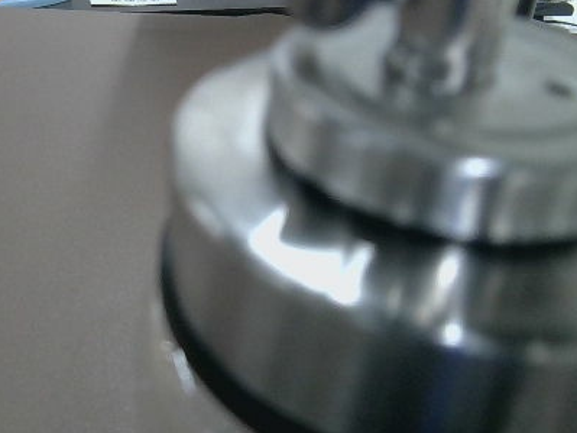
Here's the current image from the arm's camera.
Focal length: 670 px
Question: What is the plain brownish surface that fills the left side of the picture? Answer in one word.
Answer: Tabletop

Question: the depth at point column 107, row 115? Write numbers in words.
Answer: thirty-eight centimetres

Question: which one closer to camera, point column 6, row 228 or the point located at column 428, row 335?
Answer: the point located at column 428, row 335

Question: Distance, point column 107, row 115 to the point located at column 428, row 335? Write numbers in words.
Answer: twenty-two centimetres

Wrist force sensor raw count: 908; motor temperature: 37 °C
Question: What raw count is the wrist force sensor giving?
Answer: It reads 908.

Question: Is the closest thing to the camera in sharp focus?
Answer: No, the closest object is quite blurry.

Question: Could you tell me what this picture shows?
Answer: A blurry, shiny, round metal object with stepped tiers fills the right side, standing on a plain brownish-grey surface with a few partly visible items along the top edge.

